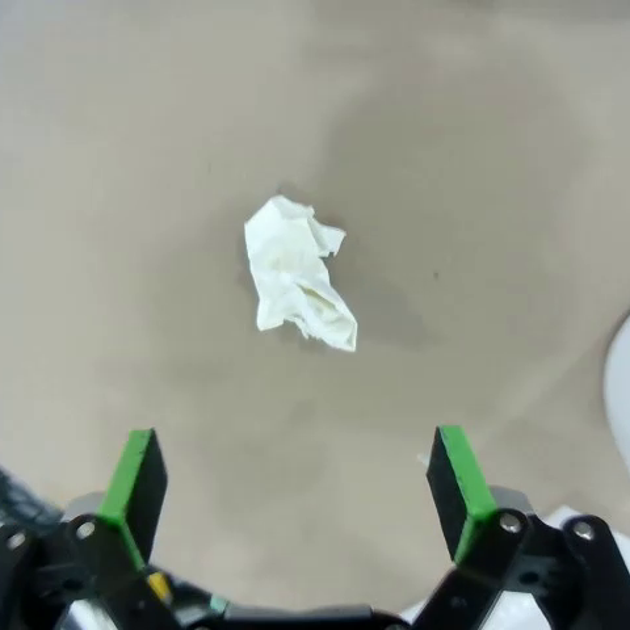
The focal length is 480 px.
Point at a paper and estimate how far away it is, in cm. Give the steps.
Pixel: (288, 243)
Edge pixels: (290, 200), (308, 336)
Apparent size = sqrt((308 - 290)**2 + (336 - 200)**2) = 137 px
True size ~ 6.8 cm
Depth = focal length * true size / apparent size = 480 * 6.8 / 137 = 23.8 cm
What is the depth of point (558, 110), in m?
0.191
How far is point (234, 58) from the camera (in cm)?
19.5
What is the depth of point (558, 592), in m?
0.088
